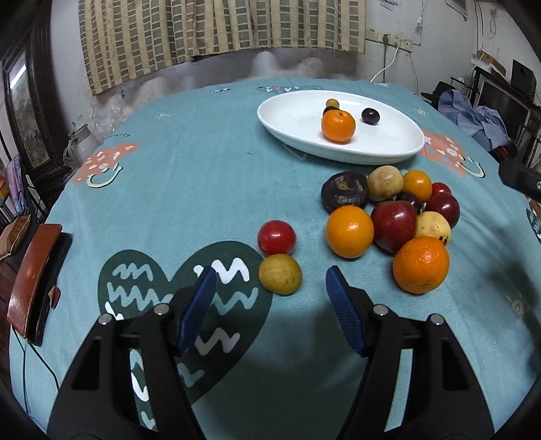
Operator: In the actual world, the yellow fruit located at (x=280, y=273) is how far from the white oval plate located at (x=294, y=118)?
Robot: 26.8 cm.
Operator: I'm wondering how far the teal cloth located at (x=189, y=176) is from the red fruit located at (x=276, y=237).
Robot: 14.2 cm.
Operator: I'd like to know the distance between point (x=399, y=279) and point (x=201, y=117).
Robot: 39.1 cm.
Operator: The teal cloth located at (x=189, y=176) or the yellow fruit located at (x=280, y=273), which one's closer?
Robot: The yellow fruit.
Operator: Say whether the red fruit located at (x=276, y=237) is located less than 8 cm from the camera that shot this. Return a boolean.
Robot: False
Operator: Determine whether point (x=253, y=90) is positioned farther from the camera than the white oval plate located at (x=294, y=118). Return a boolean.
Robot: True
